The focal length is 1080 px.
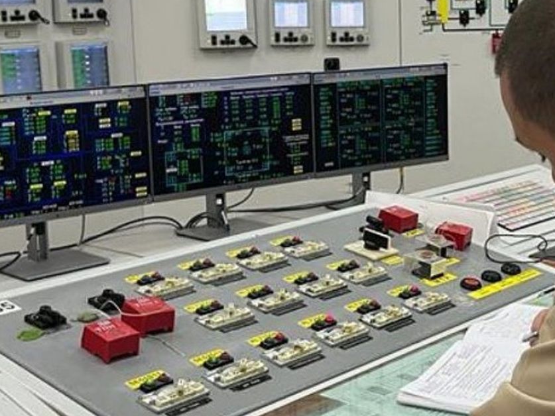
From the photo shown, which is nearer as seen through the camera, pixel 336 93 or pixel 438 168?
pixel 336 93

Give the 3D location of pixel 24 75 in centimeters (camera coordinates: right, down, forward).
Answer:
(-96, -50, 426)

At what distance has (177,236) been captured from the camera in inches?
129

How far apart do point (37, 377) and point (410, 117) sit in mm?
2261

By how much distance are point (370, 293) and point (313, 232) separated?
338 millimetres

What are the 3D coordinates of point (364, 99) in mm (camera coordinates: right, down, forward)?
(285, -357, 3539)

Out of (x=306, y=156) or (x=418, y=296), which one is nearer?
(x=418, y=296)

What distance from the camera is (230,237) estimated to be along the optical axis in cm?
231

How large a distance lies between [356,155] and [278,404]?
6.82ft

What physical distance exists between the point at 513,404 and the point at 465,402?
0.46 metres

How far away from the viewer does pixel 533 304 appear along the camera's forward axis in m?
1.96

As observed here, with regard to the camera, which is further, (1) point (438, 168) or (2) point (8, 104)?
(1) point (438, 168)

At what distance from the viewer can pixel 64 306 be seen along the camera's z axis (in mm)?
1895

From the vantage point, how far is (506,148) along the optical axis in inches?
195

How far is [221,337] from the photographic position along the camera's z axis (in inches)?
69.6

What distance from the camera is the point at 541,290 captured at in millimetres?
2085

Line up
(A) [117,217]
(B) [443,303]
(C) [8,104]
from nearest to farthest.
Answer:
(B) [443,303] → (C) [8,104] → (A) [117,217]

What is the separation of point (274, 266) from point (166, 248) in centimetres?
110

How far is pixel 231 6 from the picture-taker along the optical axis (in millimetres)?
4637

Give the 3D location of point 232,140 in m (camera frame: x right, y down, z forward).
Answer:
(-0.13, -0.20, 3.30)

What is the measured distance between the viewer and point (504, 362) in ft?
5.49

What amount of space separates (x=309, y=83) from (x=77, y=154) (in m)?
0.81

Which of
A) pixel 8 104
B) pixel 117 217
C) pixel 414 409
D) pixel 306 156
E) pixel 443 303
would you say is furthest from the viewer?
pixel 117 217
